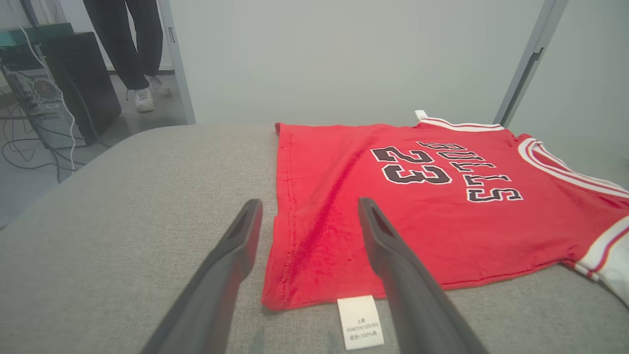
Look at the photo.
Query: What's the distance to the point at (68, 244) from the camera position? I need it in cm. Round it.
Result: ~21 centimeters
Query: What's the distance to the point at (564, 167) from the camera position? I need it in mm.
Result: ~313 millimeters
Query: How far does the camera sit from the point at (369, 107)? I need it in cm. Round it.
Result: ~72 centimeters
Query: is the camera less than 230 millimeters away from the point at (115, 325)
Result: yes
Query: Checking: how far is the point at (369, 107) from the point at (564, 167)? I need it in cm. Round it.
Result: ~48 centimeters
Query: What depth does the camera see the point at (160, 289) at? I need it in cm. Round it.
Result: ~18 centimeters
